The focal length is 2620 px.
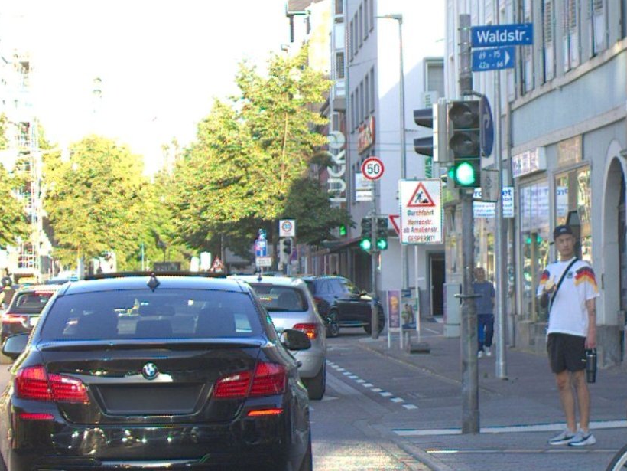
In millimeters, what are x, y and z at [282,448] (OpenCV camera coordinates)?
(-170, 1168, 14486)

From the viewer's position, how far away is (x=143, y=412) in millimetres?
14575

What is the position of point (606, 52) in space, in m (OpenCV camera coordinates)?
(4.90, -3.03, 44.03)

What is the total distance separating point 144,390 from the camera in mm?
14523

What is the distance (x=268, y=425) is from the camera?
14295 millimetres

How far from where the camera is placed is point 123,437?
14.5 metres

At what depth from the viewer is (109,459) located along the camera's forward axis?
14.4m

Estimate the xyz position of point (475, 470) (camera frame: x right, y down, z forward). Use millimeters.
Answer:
(1192, 1722, 19315)

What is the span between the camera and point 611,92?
142ft

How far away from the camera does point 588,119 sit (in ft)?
151

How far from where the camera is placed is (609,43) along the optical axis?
144 feet

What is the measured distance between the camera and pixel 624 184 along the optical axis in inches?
1658
